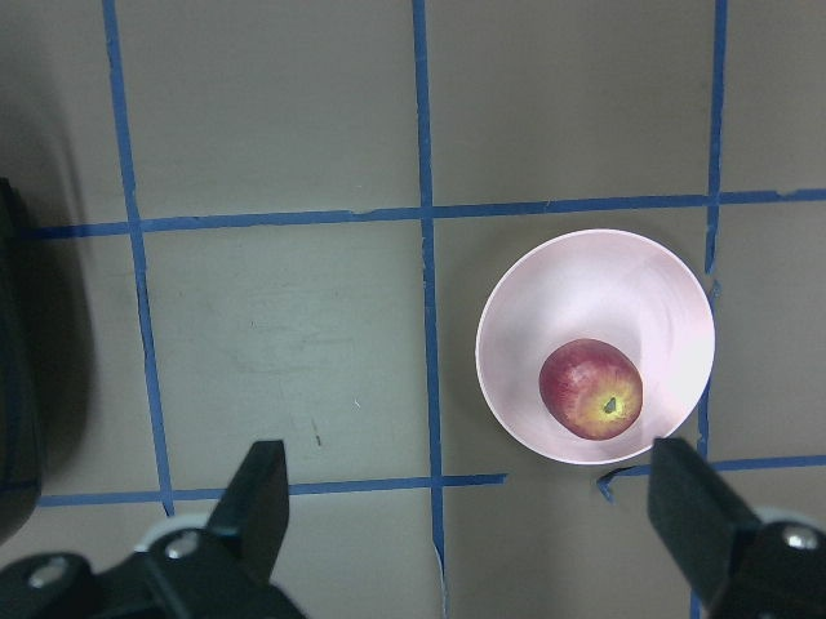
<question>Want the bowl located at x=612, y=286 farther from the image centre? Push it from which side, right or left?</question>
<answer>left</answer>
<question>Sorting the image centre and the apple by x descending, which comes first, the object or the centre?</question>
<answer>the object</answer>
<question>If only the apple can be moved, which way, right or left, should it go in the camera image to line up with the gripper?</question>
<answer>left</answer>
